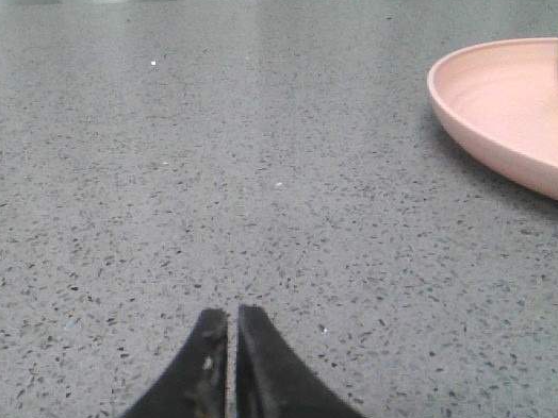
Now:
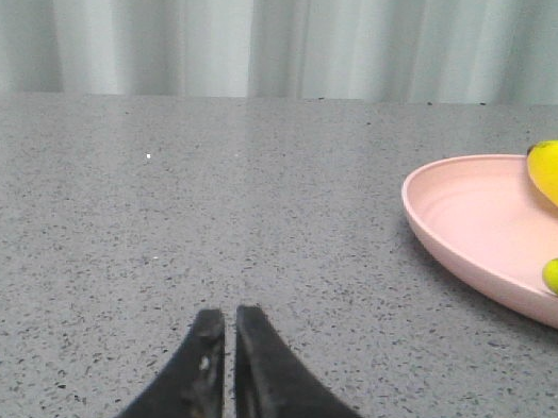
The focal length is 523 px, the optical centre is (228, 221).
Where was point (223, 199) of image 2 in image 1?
[234, 102]
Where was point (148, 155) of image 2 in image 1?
[153, 62]
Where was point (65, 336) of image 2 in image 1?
[75, 241]
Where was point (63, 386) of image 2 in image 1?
[75, 288]
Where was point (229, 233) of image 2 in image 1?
[241, 136]
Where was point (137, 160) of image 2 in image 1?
[142, 67]
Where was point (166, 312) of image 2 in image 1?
[178, 215]
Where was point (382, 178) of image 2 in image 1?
[405, 73]
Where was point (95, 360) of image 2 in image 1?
[107, 262]
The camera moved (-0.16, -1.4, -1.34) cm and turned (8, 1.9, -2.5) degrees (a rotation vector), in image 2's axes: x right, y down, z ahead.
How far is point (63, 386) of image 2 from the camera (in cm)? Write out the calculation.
Same point in image 1: (75, 288)
Lens distortion: small
Without the rotation = (75, 288) rotated by (-8, -1.9, 2.5) degrees = (47, 358)
Parallax in y = 358 - 386 = -28 px
Pixels from centre = 358 - 221 = 137 px
Depth = (focal length × move down - pixels from centre × move ahead) / parallax = (523 × (-1.4) - 137 × (-1.34)) / (-28) = (-732.2 - (-183.58)) / (-28) = -548.62 / (-28) = 19.6 cm
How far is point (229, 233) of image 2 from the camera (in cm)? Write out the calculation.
Same point in image 1: (241, 136)
Lens distortion: small
Without the rotation = (241, 136) rotated by (-8, -1.9, 2.5) degrees = (226, 210)
Parallax in y = 210 - 233 = -23 px
Pixels from centre = 210 - 221 = -11 px
Depth = (focal length × move down - pixels from centre × move ahead) / parallax = (523 × (-1.4) - (-11) × (-1.34)) / (-23) = (-732.2 - 14.74) / (-23) = -746.94 / (-23) = 32.5 cm
